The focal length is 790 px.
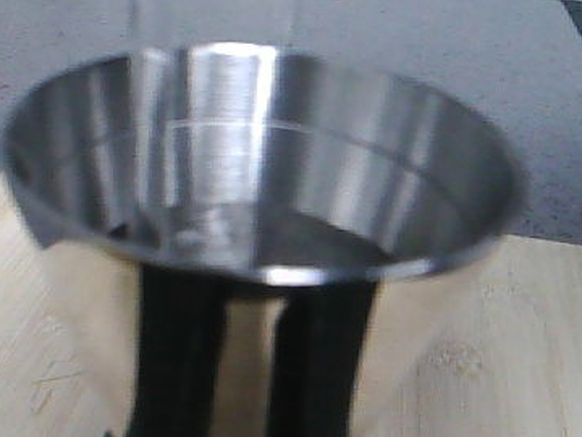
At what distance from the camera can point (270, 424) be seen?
0.215ft

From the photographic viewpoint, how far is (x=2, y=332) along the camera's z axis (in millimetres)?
245

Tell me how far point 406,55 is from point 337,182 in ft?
1.62

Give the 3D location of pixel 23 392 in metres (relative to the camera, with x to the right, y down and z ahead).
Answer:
(-0.077, 0.050, 0.224)

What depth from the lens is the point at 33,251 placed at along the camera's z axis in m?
0.28

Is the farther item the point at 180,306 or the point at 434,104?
the point at 434,104

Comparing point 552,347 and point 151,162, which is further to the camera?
point 552,347

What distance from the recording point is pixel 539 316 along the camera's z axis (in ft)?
0.93

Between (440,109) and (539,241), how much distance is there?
25.6 cm

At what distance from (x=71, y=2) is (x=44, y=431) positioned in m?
0.46

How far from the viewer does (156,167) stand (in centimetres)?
9.3

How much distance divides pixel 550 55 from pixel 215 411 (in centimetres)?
58.0

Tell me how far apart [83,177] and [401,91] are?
35 mm

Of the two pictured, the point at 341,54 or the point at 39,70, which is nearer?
the point at 39,70

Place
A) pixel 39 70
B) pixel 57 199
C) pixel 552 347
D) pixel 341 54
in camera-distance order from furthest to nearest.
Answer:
pixel 341 54
pixel 39 70
pixel 552 347
pixel 57 199

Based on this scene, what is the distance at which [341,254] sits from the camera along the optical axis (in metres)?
0.09

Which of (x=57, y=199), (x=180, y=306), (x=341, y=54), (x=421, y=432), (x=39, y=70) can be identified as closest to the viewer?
(x=180, y=306)

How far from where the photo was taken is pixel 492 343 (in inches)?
10.49

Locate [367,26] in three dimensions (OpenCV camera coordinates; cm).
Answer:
(5.8, -14.6, 61.9)

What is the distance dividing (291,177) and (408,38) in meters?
0.53

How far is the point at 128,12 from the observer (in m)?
0.60

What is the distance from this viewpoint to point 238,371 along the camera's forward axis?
0.197 ft

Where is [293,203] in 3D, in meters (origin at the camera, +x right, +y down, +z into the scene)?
(0.000, -0.002, 0.096)
